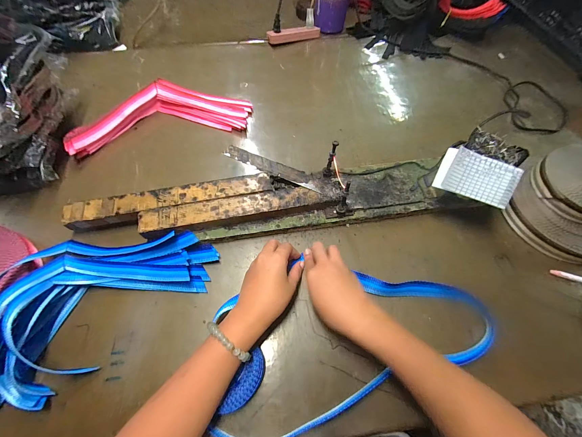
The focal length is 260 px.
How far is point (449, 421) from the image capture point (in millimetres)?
248

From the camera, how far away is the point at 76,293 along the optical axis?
37.3 centimetres

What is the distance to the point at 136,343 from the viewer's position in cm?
34.9

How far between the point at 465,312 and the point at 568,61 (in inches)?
30.71

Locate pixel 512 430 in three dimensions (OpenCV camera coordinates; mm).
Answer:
(199, 190, 230)

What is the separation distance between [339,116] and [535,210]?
398mm

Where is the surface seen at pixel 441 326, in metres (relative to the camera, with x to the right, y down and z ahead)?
(0.220, 0.158, 0.373)

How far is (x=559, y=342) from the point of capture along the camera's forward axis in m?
0.374

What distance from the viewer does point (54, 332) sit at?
35.3 centimetres

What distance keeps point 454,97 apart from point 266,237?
0.595m

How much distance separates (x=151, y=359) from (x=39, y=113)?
0.432 metres

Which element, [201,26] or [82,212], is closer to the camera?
[82,212]

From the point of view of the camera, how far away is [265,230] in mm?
413

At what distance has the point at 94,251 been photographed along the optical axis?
0.394m

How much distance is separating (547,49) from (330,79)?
619 millimetres

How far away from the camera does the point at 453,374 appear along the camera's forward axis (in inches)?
10.39

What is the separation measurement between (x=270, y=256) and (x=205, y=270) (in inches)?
4.73

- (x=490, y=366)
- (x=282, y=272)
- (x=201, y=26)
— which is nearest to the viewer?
(x=282, y=272)

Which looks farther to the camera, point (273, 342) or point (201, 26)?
point (201, 26)

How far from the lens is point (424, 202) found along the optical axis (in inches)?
17.52

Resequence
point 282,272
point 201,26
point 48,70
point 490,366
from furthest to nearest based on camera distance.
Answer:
1. point 201,26
2. point 48,70
3. point 490,366
4. point 282,272

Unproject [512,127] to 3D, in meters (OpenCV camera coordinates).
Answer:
(0.495, -0.202, 0.569)
